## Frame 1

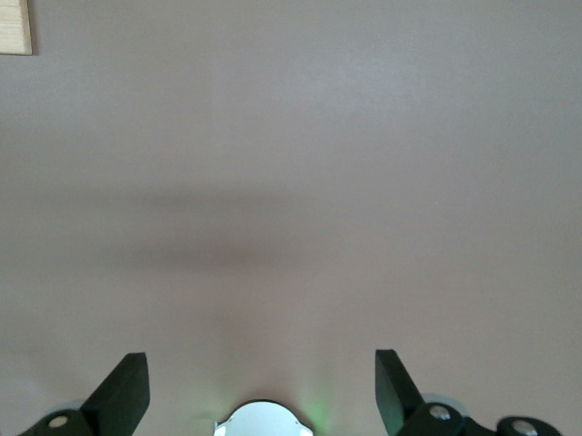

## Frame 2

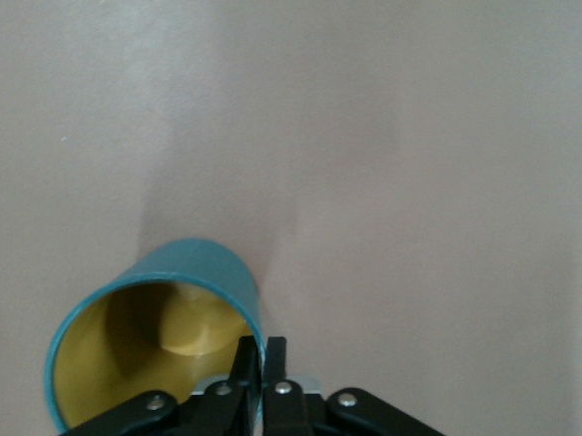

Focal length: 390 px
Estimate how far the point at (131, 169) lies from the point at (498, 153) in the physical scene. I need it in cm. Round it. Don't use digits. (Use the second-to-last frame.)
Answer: Fifty-nine centimetres.
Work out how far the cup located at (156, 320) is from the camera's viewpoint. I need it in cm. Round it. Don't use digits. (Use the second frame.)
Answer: Twenty-one centimetres.
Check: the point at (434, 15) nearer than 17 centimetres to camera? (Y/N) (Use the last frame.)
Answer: N.
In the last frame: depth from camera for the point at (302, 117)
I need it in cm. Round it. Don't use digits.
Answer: Twenty-three centimetres.
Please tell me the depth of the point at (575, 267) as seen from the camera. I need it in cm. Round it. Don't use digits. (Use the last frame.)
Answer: Twenty-six centimetres.
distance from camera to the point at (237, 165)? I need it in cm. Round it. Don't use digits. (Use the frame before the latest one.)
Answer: Sixty-two centimetres.
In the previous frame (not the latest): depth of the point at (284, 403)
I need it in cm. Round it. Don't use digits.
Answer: Seventy-two centimetres.
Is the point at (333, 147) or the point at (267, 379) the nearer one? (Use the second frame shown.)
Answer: The point at (267, 379).
